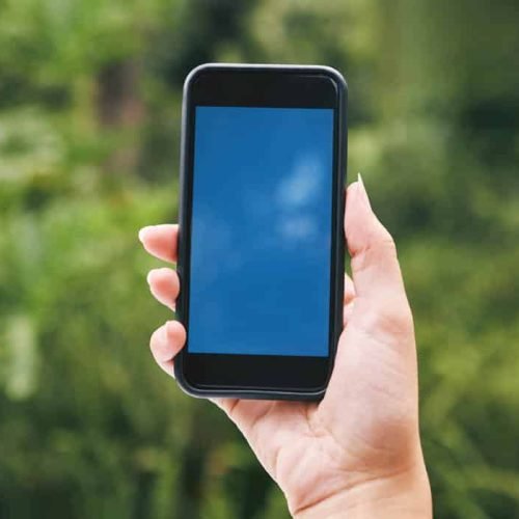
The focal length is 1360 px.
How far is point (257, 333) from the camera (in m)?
0.58
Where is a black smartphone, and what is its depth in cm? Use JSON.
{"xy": [262, 228], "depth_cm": 58.4}
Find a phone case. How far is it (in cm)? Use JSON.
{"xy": [339, 231], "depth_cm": 57.4}
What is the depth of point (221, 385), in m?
0.58
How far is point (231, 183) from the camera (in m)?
0.58
